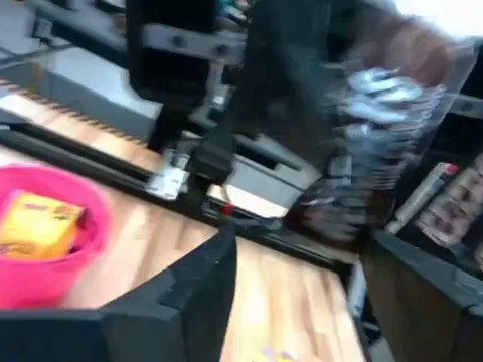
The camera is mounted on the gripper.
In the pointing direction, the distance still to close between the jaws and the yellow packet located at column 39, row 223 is 9.3in.
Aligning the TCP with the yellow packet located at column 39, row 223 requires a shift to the left.
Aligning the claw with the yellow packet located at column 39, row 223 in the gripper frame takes 10.9in left and 4.5in down.
